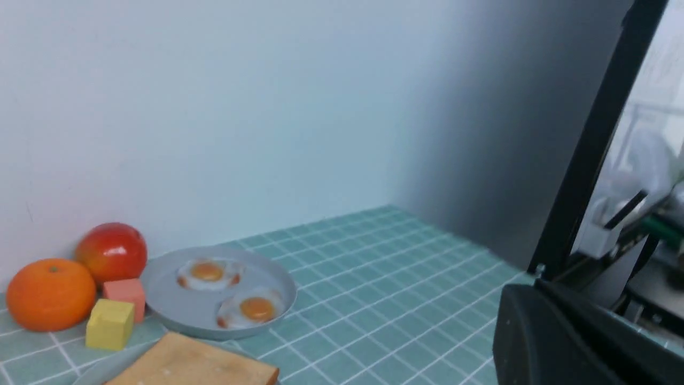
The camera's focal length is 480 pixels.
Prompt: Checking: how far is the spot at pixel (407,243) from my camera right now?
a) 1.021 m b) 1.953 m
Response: a)

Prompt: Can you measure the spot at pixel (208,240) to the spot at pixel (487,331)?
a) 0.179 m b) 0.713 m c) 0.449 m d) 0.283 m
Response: c)

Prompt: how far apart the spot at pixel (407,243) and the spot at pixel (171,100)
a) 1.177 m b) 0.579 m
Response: b)

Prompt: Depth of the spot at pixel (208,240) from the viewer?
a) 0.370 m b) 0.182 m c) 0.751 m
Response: c)

